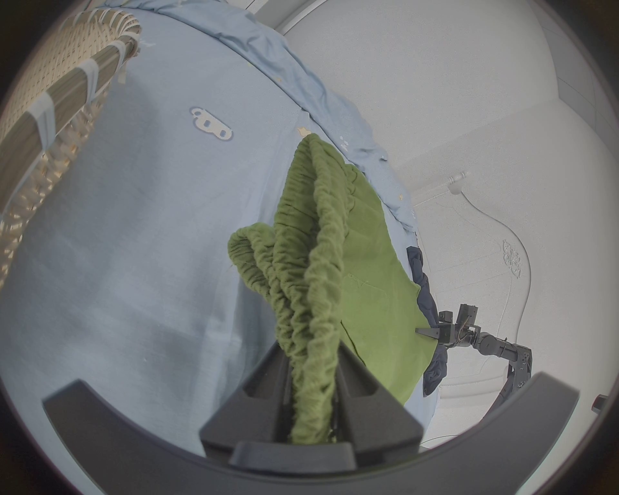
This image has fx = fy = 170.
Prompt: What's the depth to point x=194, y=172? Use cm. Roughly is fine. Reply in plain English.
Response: The z-distance from the camera to point x=194, y=172 is 11 cm.

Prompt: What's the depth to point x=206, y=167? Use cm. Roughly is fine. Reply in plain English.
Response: The z-distance from the camera to point x=206, y=167 is 12 cm.

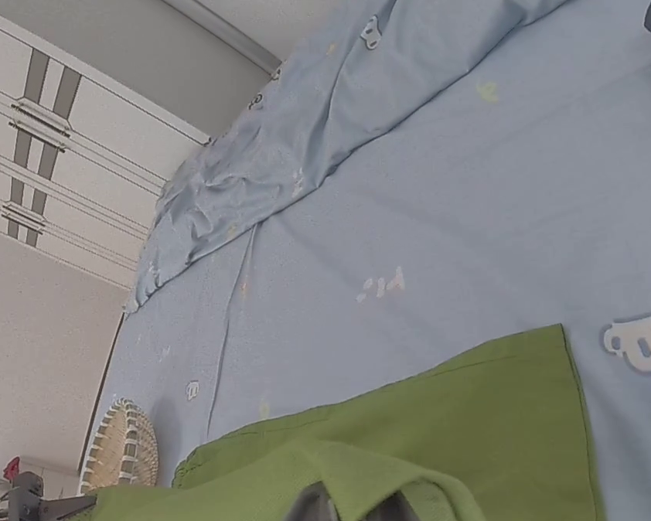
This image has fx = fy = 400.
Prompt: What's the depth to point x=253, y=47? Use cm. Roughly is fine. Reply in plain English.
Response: The z-distance from the camera to point x=253, y=47 is 151 cm.

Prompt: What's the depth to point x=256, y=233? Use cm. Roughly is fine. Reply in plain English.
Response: The z-distance from the camera to point x=256, y=233 is 67 cm.

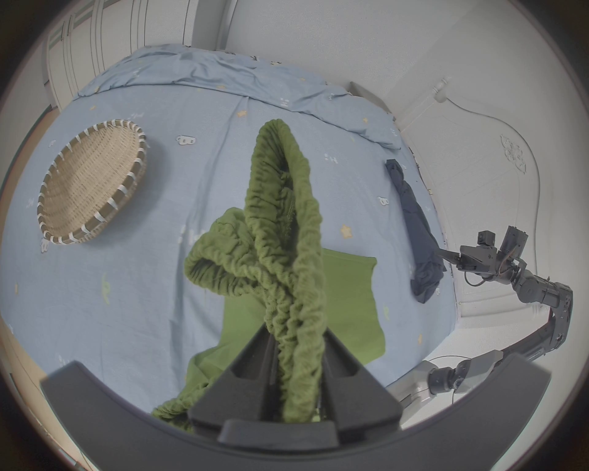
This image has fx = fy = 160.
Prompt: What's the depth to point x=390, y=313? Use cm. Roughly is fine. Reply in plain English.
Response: The z-distance from the camera to point x=390, y=313 is 36 cm.

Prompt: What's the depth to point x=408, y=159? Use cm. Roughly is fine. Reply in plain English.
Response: The z-distance from the camera to point x=408, y=159 is 77 cm.

